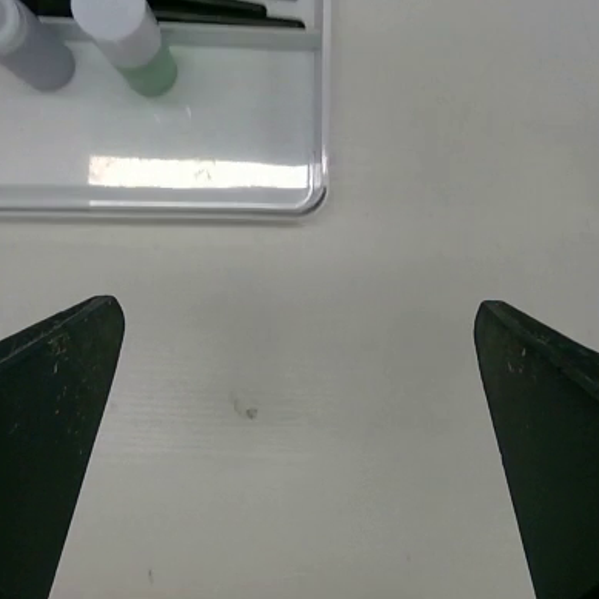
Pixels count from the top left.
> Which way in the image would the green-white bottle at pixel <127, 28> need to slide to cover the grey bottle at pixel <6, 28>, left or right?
left
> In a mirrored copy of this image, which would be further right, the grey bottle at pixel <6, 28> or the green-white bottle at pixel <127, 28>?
the grey bottle
